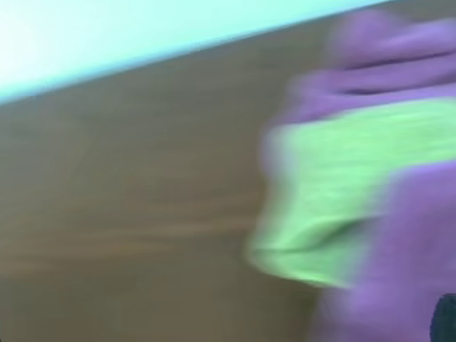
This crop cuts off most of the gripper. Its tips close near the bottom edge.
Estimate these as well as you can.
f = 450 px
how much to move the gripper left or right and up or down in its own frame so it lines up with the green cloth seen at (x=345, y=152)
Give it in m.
right 0.082; down 0.034
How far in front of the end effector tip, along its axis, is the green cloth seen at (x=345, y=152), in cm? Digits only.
18.0
